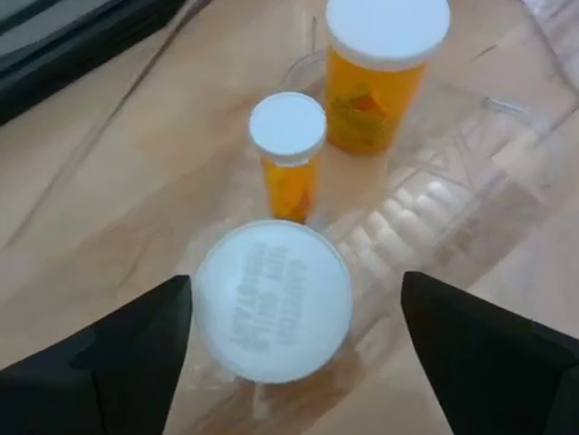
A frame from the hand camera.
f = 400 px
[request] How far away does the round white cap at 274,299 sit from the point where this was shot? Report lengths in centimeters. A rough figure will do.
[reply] 12 cm
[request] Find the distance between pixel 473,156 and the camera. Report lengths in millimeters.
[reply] 212 mm
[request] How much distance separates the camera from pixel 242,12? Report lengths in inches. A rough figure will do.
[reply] 10 in
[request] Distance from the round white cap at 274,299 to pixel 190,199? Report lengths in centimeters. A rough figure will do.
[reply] 10 cm
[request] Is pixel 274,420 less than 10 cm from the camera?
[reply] nope
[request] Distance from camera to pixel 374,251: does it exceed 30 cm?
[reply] nope
